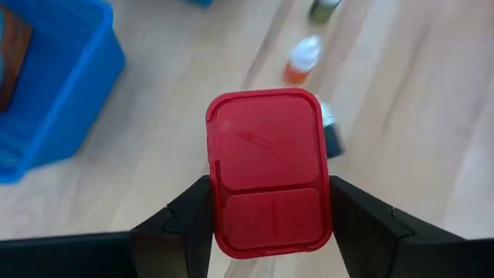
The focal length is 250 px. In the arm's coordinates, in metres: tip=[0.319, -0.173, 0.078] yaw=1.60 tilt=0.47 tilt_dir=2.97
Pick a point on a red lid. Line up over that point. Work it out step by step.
Red lid: pixel (265, 154)
Where the gripper would land: (272, 185)
Offset right in the image ≈ -0.006 m
Offset up in the image ≈ 0.012 m
Image right, in the arm's axes = (cos(yaw), sin(yaw)) = (cos(1.60), sin(1.60)) = (-0.029, 1.000)
Image up, in the arm's axes = (-sin(yaw), cos(yaw)) = (-1.000, -0.029)
Move = offset right × image right + offset up × image up = -0.006 × (-0.029, 1.000) + 0.012 × (-1.000, -0.029) = (-0.012, -0.006) m
New position = tip + move = (0.319, -0.173) + (-0.012, -0.006) = (0.307, -0.179) m
Length of the move = √((-0.012)² + (-0.006)²) = 0.013 m
Lined up before the move (within 0.02 m)? 0.013 < 0.02, so yes
